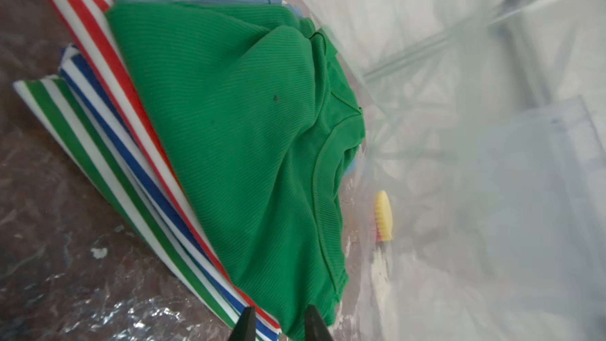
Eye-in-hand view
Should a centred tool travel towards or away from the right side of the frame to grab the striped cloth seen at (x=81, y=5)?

away from

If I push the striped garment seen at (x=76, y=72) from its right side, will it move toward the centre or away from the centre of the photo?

away from the centre

